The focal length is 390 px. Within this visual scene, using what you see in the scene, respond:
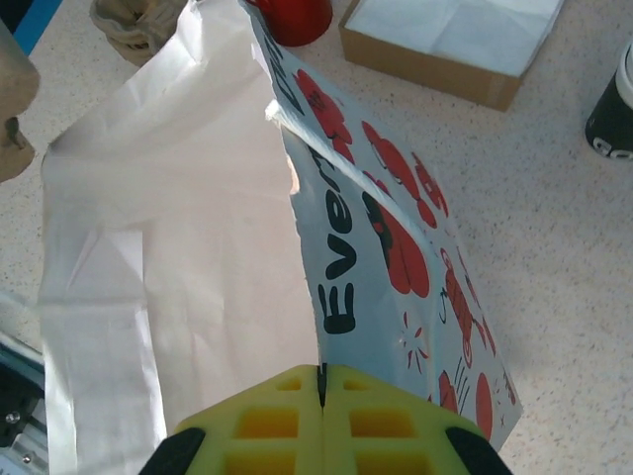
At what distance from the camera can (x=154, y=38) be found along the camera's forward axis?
0.448m

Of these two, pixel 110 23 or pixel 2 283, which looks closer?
pixel 110 23

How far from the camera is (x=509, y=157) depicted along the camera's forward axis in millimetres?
411

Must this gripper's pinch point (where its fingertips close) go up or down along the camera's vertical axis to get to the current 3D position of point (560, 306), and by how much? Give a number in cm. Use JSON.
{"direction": "down", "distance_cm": 2.7}

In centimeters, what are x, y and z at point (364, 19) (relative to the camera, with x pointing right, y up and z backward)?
(5.4, 25.7, -44.5)

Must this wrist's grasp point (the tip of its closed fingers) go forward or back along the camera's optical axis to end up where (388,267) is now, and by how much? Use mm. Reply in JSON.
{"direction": "forward", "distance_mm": 28}

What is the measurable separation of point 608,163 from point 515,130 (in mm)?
95

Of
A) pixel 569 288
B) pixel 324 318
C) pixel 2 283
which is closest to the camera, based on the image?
pixel 324 318

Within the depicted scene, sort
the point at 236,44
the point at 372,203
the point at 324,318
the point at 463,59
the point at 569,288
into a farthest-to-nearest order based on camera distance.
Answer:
the point at 463,59 → the point at 569,288 → the point at 236,44 → the point at 372,203 → the point at 324,318

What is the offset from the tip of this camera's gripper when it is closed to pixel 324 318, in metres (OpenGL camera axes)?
(0.000, 0.016, -0.002)

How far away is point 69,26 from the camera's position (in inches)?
24.81

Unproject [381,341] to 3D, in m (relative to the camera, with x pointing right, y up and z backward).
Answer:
(0.018, -0.029, -0.110)

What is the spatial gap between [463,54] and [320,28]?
196 mm

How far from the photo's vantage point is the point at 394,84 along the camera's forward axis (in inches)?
18.35

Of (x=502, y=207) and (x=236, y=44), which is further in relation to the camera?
(x=502, y=207)

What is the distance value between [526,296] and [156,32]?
50.2cm

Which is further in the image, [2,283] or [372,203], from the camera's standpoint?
[2,283]

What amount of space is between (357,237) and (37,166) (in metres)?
0.626

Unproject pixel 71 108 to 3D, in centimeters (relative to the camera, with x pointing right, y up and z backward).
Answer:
(-37.2, 20.1, -57.8)

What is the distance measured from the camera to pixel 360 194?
0.119 meters

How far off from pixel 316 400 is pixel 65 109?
2.217 feet

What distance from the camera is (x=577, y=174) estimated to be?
1.283 ft

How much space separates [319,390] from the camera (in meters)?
0.077

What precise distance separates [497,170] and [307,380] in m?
0.396

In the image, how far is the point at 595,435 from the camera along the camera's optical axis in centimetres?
33.0

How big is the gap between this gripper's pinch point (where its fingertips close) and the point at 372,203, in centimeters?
5.7

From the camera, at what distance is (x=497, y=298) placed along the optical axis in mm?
378
